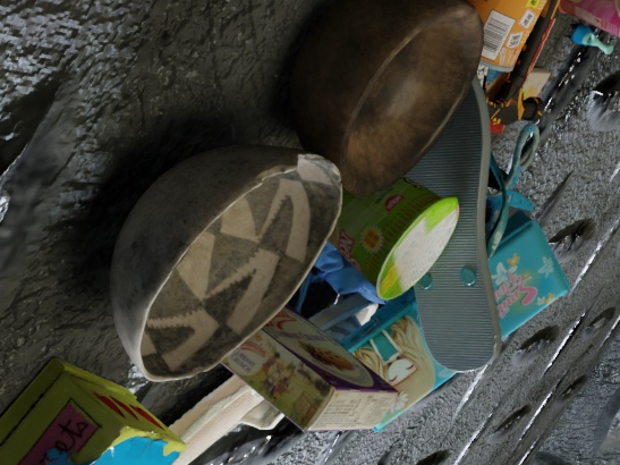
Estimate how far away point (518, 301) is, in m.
0.935
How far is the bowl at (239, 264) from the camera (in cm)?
68.4
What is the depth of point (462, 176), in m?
0.863
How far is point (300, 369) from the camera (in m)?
0.799
